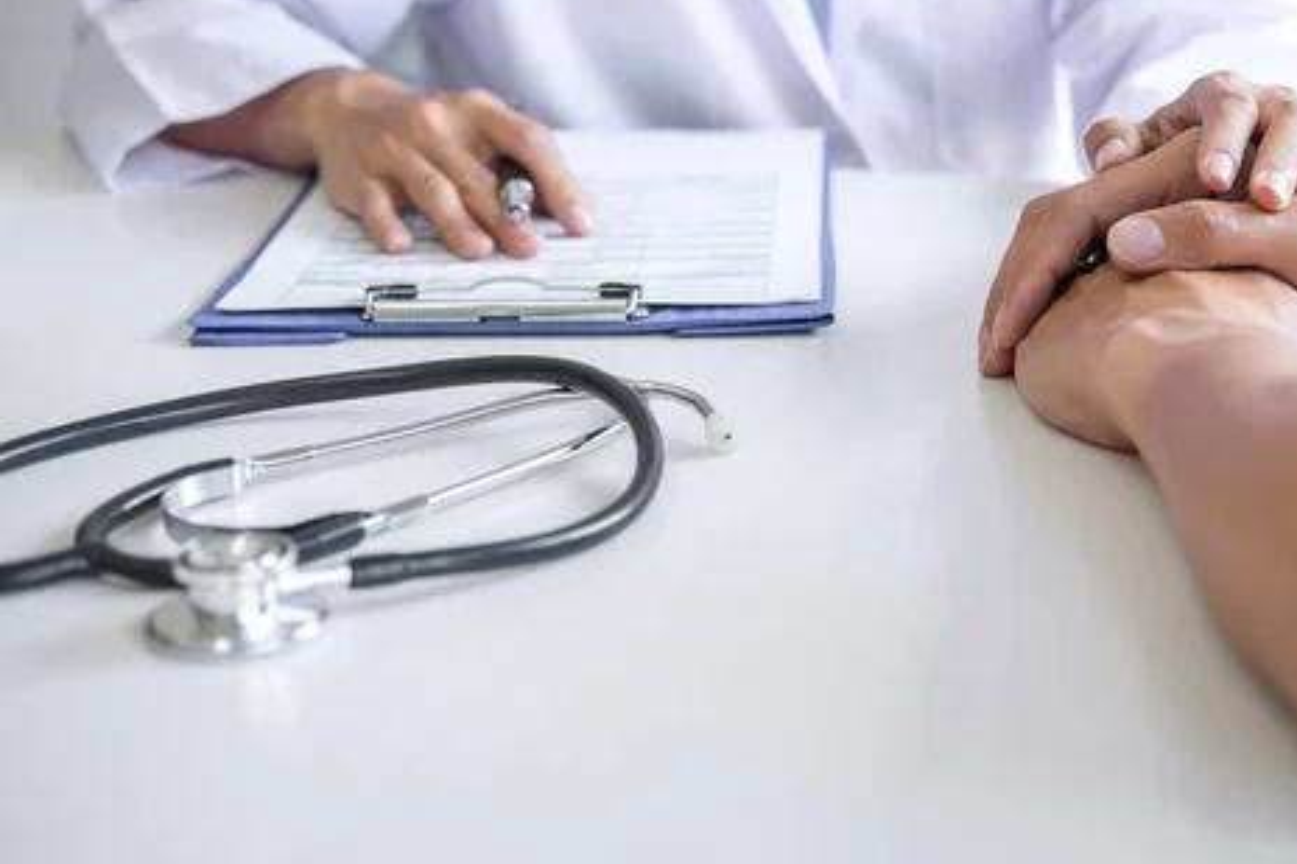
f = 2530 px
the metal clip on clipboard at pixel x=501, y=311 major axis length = 9.9 centimetres
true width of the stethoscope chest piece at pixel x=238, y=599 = 4.4 centimetres
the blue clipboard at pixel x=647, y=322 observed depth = 88.2 centimetres
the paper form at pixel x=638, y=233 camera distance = 96.1 centimetres
